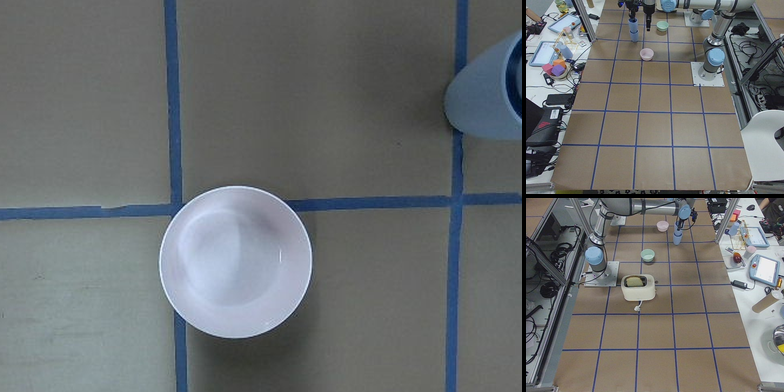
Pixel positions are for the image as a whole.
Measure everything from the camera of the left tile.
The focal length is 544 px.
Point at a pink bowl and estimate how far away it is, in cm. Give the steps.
Position in the image: (234, 262)
Opposite edges: (159, 262), (312, 262)
Span in the image = 312 - 159 = 153 px
Real span ≈ 12.2 cm
Distance from the camera = focal length · real span / span in the image = 544 · 12.2 / 153 = 43.4 cm
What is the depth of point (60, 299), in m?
0.469
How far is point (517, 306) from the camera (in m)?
0.480
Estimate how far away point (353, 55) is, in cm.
45.1
